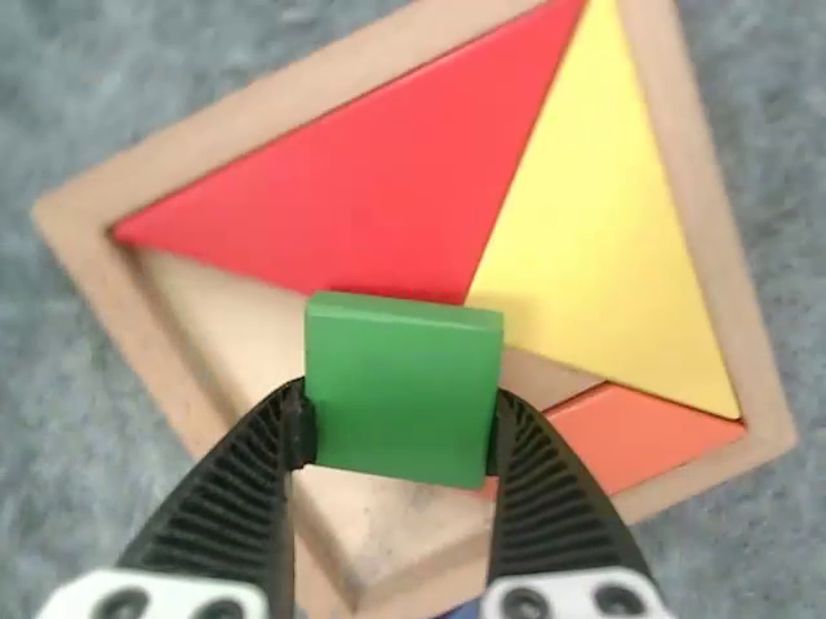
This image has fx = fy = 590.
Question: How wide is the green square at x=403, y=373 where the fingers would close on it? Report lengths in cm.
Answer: roughly 3.5 cm

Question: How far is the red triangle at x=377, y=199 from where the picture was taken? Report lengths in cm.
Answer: roughly 11.1 cm

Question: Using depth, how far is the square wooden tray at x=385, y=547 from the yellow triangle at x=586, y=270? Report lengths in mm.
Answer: roughly 81 mm

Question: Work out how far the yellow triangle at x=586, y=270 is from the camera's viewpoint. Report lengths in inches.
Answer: roughly 4.7 in

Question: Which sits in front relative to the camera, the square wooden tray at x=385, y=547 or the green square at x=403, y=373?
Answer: the green square

